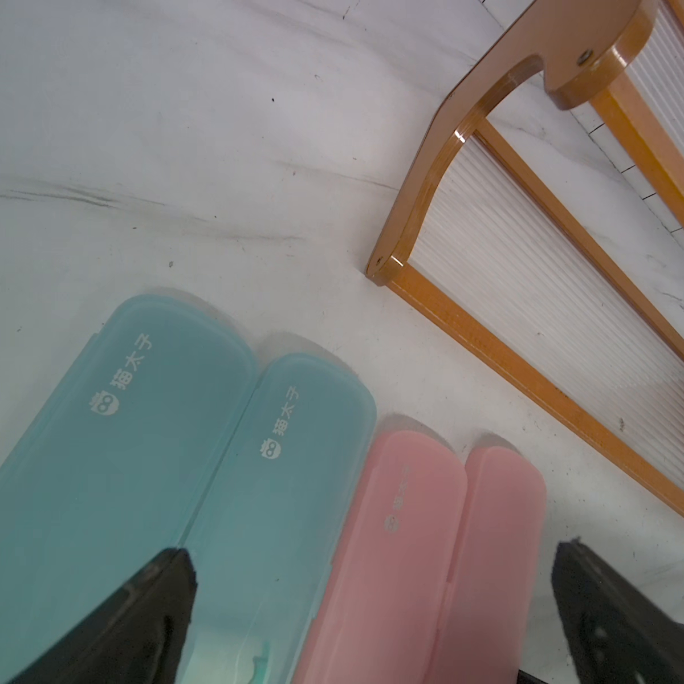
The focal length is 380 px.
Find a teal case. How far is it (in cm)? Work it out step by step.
Location: (269, 521)
Endpoints: (202, 505), (334, 548)
Size in pixels = sqrt((334 - 202)^2 + (548 - 505)^2) = 139 px
Actual size ≈ 7.4 cm
Depth = focal length * actual size / size in pixels = 380 * 7.4 / 139 = 20.2 cm
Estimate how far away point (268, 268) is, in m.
0.234
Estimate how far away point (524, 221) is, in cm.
36.0
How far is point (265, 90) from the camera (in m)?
0.252
